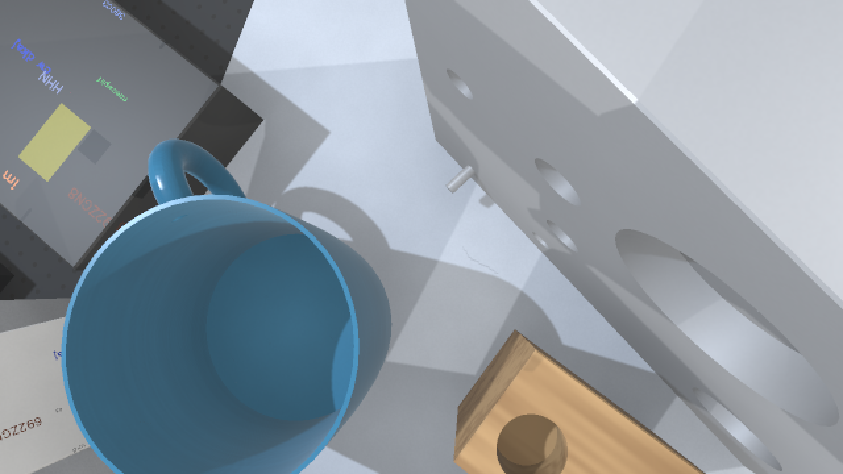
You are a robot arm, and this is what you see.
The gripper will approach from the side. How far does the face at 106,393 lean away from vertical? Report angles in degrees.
0

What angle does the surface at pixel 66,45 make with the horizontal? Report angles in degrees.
0

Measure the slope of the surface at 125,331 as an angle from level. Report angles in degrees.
89

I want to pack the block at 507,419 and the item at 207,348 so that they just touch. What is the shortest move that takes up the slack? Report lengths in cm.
3

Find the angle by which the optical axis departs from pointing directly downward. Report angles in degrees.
7

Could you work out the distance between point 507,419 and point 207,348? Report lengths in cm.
13

